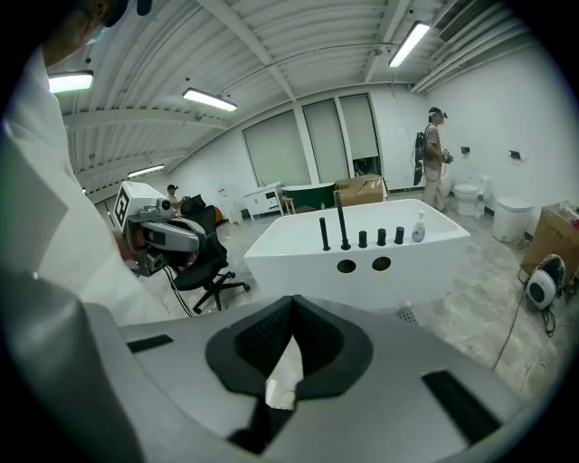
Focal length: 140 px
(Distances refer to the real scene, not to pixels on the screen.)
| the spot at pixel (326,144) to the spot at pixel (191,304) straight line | 4.16 m. |
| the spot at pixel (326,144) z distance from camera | 3.10 m. |
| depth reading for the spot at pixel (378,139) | 2.61 m. |
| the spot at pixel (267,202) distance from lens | 3.55 m. |
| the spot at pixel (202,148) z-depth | 3.66 m. |
